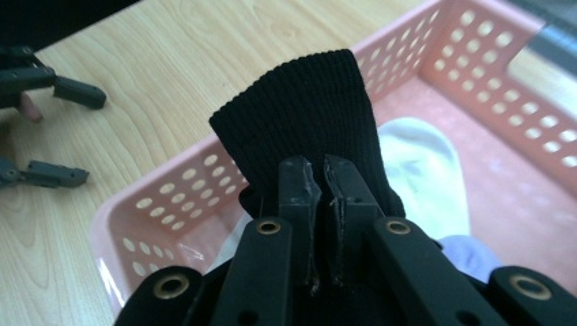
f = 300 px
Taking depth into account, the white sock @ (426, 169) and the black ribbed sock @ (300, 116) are 17 centimetres apart.
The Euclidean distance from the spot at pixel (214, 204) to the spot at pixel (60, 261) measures 13 centimetres.
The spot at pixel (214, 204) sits 22 centimetres from the camera.
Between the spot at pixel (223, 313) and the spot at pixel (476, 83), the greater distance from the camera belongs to the spot at pixel (476, 83).
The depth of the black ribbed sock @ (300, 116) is 10 centimetres.
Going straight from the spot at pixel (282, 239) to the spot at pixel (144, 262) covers 13 centimetres.
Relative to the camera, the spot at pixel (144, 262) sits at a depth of 17 centimetres.
